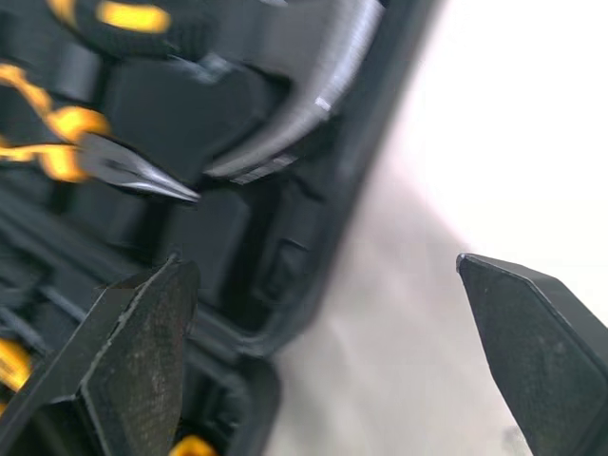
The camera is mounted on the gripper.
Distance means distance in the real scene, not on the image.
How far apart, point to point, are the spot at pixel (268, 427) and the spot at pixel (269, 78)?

The distance is about 12.0 cm.

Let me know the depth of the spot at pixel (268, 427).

Approximately 13.1 cm.

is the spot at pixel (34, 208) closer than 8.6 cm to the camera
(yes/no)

no

